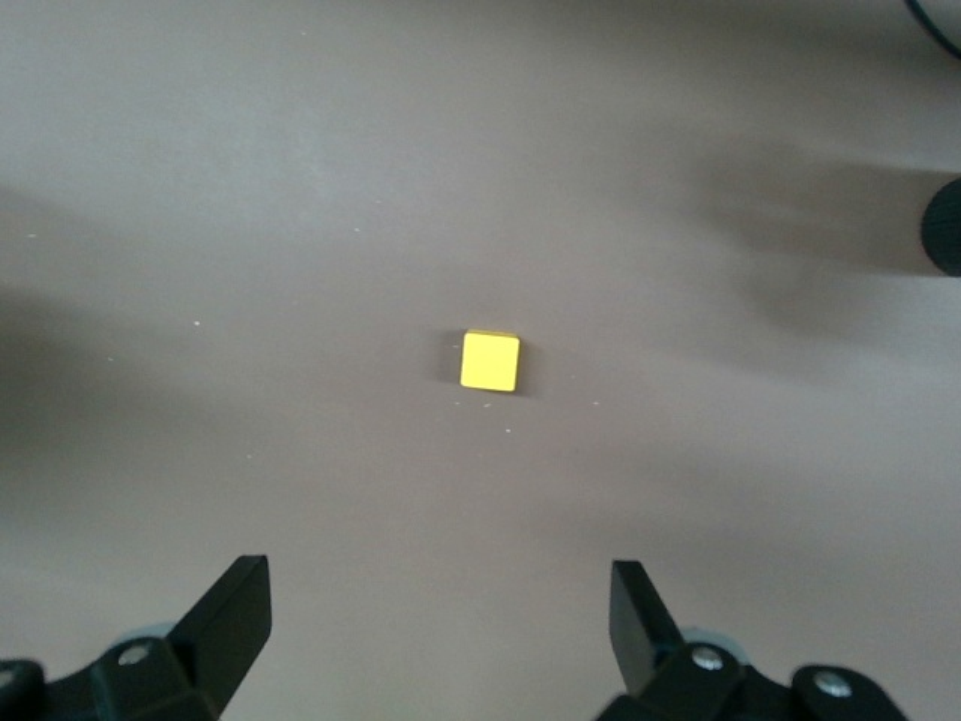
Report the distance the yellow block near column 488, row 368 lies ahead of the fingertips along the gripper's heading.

382 millimeters

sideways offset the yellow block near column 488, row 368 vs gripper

19 millimeters right

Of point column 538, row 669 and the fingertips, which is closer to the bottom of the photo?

point column 538, row 669

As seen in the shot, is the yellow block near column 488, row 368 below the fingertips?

no

